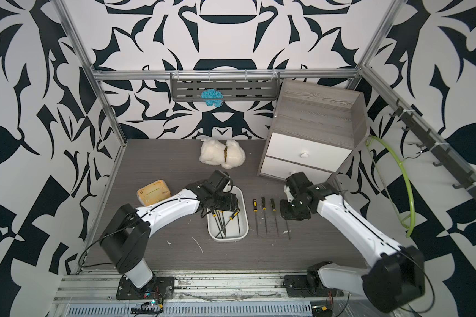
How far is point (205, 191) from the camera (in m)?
0.64
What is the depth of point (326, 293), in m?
0.74
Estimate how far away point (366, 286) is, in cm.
45.5
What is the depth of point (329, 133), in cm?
81.4
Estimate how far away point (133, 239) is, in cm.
48.3
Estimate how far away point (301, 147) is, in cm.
80.9
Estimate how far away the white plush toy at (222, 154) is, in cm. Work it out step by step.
Endpoints: (199, 154), (245, 154)
True size ~ 23.3 cm
Size in pixels = 245 - 199 = 46 px
Focal length ~ 210 px
Depth = focal length * true size / size in pixels = 210 * 23.3 / 46 = 106.4 cm
